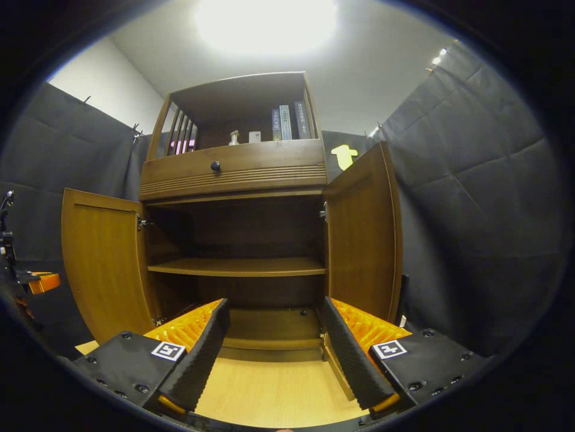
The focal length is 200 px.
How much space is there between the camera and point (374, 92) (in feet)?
4.69

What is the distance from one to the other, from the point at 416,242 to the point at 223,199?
98.8 cm

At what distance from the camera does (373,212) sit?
234 mm

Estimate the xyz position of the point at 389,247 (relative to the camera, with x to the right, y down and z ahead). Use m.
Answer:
(0.116, 0.040, 0.195)

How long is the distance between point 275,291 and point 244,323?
226 millimetres

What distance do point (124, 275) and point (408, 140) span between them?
4.771 ft

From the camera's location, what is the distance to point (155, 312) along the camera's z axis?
1.432 feet

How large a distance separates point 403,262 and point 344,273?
0.86 m

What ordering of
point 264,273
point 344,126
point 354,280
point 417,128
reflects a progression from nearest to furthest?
point 354,280 < point 264,273 < point 417,128 < point 344,126

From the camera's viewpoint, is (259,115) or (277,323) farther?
(259,115)

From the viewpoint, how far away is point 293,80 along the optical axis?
0.60m

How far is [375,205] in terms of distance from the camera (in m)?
0.23

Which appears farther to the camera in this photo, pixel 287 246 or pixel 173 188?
pixel 287 246

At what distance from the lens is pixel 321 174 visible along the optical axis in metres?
0.47

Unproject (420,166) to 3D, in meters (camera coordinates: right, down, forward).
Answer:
(0.716, -0.301, 0.819)

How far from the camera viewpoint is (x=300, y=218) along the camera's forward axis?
0.80m

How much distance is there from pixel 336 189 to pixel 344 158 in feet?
3.61

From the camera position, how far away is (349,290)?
31.3 cm

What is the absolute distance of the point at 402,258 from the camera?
0.18 m

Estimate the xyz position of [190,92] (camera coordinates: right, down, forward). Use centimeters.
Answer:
(-41.2, -61.9, 59.7)

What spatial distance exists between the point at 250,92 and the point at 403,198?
1045mm

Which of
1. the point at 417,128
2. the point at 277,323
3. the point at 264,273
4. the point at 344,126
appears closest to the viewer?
the point at 264,273
